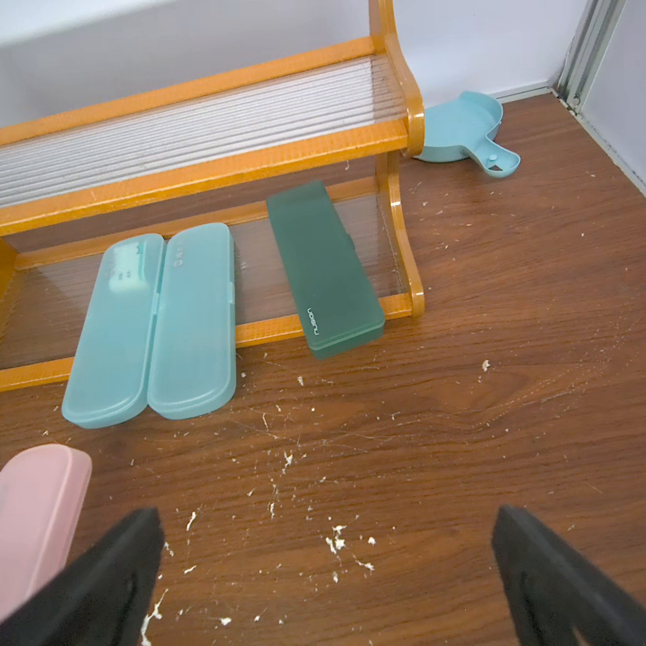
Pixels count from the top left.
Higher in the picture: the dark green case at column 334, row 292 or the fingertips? the dark green case at column 334, row 292
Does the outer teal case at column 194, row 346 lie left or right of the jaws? left
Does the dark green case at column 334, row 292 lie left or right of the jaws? right
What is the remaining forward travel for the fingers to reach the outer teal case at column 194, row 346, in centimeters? 23.4 cm
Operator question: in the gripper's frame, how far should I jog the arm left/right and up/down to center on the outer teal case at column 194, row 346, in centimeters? 11.3 cm to the left / 8.2 cm down
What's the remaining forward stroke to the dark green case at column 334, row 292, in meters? 0.254 m
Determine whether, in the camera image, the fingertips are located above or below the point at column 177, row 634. above
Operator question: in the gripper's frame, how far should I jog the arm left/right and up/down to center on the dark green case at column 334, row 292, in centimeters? 1.9 cm to the right / 3.9 cm down
